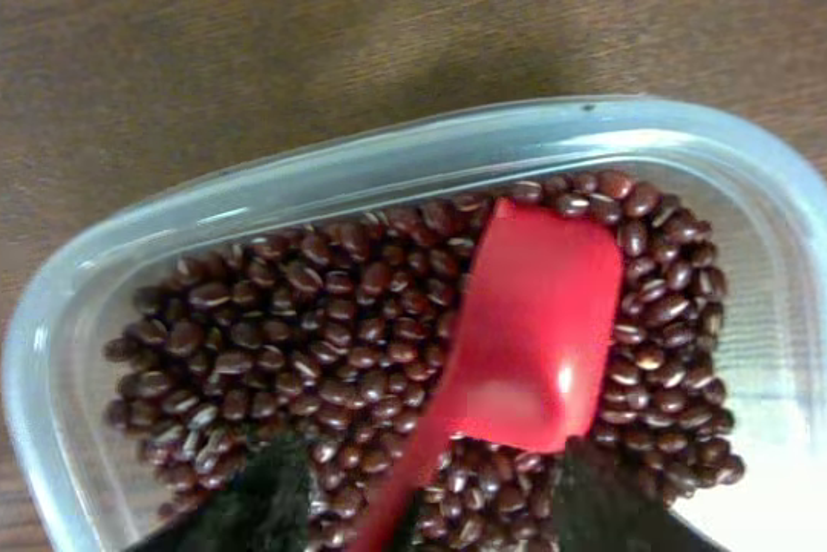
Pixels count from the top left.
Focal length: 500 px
Where is the tub seen at (69, 313) left-right relative to the gripper fingers, and how far? I need it in millimetres. Answer: 72 mm to the left
In the direction the gripper is pointing, how far off is the tub seen at (69, 313)? I need it in millimetres. Answer: 12 mm
up or down, end-effector frame, gripper line to the tub seen at (69, 313), how far
I need it in millimetres. Answer: 24 mm up
